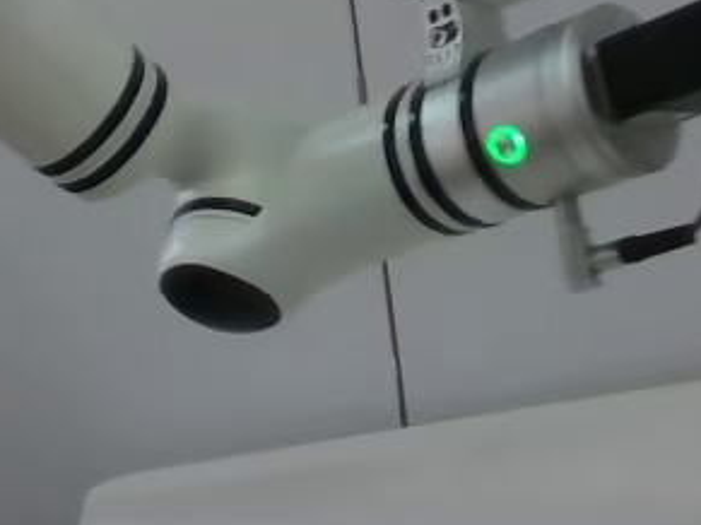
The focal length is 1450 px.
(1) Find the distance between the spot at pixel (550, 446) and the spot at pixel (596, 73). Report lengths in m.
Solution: around 0.398 m
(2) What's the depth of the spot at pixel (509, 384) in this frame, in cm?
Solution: around 89.4 cm
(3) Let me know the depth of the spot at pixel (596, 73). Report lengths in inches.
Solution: around 17.3 in
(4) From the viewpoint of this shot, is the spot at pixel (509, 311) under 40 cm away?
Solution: no
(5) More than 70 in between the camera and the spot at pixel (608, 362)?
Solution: no
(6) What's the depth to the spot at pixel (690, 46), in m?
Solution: around 0.417 m
